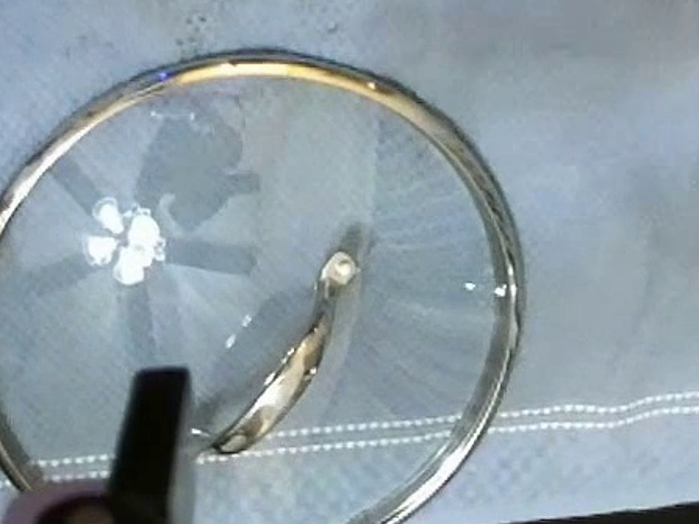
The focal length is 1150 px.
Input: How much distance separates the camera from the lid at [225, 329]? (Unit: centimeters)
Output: Roughly 52.3cm.
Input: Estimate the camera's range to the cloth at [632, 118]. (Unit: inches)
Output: It's 20.8in away.
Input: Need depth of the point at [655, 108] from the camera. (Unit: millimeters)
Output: Estimated at 529mm.
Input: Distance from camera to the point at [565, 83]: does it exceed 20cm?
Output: yes
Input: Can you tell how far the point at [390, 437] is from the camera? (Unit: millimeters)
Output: 560mm or so.
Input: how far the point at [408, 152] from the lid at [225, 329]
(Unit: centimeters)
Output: My estimate is 11.5cm.
